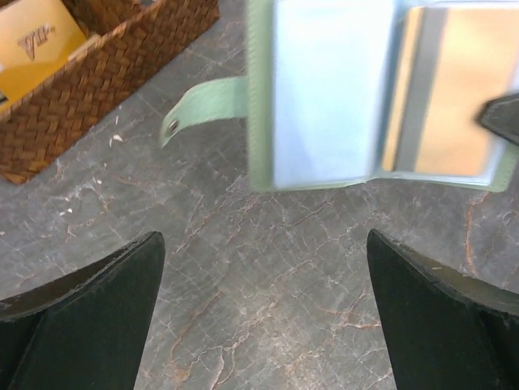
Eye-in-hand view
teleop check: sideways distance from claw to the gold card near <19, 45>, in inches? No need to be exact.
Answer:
left by 8 inches
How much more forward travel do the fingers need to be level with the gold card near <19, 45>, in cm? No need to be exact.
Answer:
19 centimeters
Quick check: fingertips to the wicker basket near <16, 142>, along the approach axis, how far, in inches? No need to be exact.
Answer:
4 inches
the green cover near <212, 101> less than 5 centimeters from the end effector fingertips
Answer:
no
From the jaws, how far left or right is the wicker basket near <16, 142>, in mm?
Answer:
left by 167 millimeters
